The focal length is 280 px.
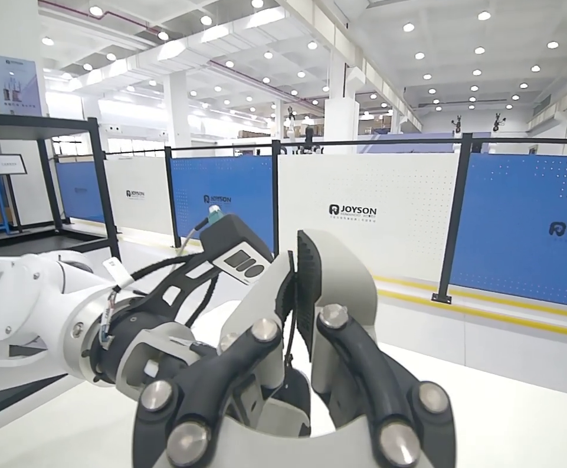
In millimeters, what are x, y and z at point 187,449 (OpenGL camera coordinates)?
(-18, -41, -54)

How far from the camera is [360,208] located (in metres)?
1.984

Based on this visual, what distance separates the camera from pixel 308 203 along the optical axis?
2.167m

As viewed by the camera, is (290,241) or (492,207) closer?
(492,207)

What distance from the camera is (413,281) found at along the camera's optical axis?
1922 mm

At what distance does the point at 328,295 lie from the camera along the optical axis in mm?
96

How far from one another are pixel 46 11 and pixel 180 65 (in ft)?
6.541

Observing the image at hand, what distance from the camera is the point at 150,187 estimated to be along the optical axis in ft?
9.144

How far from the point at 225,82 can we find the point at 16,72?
13.582ft

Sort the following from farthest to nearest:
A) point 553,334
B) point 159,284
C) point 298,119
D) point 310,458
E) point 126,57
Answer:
1. point 298,119
2. point 126,57
3. point 553,334
4. point 159,284
5. point 310,458

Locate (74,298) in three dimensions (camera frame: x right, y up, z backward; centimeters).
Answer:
(-16.4, -5.2, -23.2)

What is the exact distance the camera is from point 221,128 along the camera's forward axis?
639.9 cm

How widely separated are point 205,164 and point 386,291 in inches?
70.73

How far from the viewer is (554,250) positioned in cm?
152.1

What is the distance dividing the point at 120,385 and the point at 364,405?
0.180 m

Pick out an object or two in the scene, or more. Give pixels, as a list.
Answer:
- thin strap (291, 339)

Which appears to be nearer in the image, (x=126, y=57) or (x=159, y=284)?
(x=159, y=284)

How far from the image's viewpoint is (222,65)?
5592 millimetres
